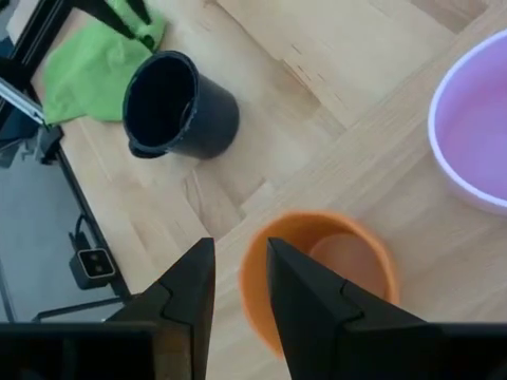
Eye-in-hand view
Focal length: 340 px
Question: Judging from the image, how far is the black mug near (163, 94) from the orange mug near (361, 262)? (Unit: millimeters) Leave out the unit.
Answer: 259

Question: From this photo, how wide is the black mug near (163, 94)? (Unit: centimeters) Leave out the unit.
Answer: 12.0

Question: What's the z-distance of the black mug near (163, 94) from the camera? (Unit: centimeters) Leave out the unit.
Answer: 37.3

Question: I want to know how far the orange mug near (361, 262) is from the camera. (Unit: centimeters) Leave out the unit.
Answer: 25.3

